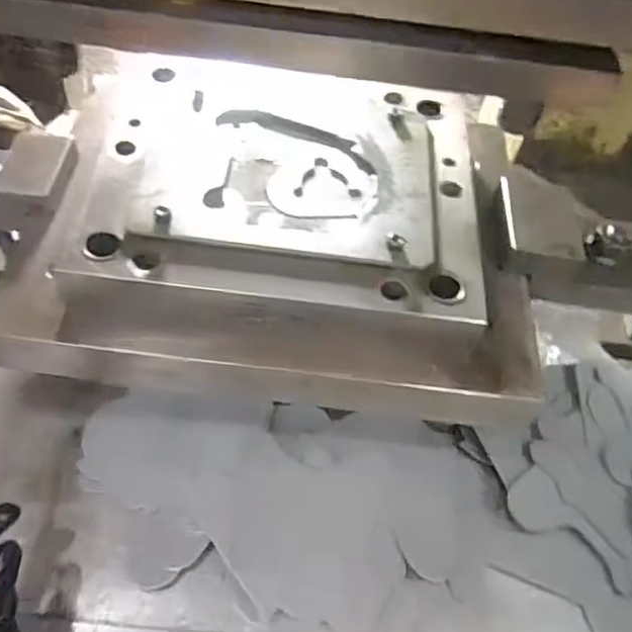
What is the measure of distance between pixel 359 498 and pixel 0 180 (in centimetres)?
41.9

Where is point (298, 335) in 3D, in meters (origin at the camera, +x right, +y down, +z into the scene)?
(-0.014, 0.015, 0.499)

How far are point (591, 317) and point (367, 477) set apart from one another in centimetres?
25.2

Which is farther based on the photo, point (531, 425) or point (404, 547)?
point (531, 425)

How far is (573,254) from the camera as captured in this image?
22.15 inches

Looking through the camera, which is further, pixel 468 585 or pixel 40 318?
pixel 468 585

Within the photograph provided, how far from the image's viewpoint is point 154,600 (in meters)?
0.52

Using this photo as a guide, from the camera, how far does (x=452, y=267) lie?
1.664 feet

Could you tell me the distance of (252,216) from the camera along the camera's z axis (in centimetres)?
51.1

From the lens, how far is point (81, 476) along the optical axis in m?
0.57

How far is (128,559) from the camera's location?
0.53m

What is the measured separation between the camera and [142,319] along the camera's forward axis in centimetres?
49.1

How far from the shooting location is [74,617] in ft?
1.65

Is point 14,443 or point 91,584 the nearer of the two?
point 91,584

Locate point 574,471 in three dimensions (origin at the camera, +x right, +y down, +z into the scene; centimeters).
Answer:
(24.0, 14.5, 60.5)

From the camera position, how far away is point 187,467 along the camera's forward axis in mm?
572

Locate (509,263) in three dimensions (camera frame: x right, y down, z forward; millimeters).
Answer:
(167, -45, 566)

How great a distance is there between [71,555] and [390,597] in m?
0.27

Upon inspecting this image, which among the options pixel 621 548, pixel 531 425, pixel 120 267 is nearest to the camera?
pixel 120 267

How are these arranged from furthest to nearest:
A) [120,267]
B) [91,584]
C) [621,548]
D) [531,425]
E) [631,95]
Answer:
1. [631,95]
2. [531,425]
3. [621,548]
4. [91,584]
5. [120,267]

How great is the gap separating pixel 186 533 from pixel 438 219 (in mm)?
337

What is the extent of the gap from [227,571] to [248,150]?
36.0 cm

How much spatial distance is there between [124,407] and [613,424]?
1.564 feet
